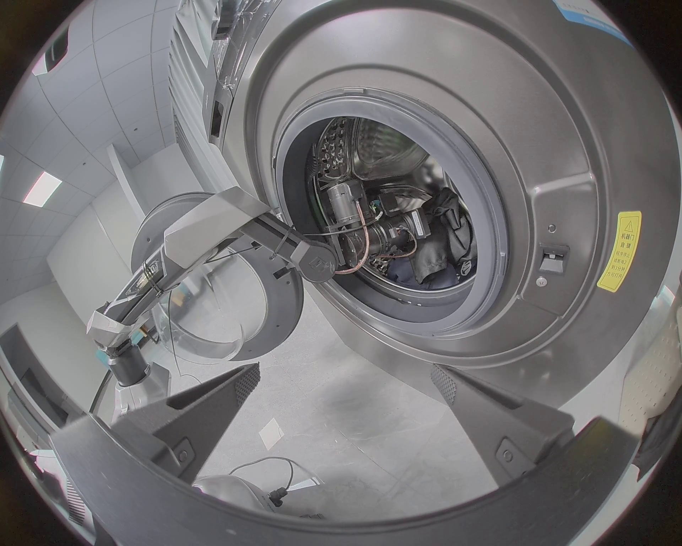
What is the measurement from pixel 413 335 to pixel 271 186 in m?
0.343

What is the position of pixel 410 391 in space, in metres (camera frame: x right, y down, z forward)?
(0.193, 0.339, 0.451)

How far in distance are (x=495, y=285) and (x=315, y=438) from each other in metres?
0.612

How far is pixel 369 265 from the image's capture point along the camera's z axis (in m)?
0.403

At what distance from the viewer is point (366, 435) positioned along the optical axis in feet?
1.298

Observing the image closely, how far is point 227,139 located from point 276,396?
0.804 m

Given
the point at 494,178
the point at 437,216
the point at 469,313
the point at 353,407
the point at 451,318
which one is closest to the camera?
the point at 494,178

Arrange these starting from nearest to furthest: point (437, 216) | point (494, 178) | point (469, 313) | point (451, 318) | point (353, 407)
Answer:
1. point (494, 178)
2. point (469, 313)
3. point (451, 318)
4. point (437, 216)
5. point (353, 407)

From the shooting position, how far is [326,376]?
1.993ft

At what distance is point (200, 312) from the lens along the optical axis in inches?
15.26

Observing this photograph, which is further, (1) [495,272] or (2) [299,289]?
(2) [299,289]

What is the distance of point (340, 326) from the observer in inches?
20.59

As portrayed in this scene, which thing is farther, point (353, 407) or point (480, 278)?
point (353, 407)

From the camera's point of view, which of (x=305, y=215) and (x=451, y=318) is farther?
(x=305, y=215)

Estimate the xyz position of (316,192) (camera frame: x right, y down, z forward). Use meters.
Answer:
(-0.049, -0.152, 0.334)

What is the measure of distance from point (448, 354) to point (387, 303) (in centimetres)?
13.7

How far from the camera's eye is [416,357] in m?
0.300

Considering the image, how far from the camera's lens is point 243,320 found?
416 millimetres

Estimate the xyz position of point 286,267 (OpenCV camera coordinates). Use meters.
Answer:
(-0.116, -0.009, 0.374)

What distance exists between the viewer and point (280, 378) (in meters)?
0.671

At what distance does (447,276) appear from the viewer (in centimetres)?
29.6

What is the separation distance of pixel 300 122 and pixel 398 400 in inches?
24.43

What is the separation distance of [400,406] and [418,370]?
0.190 m
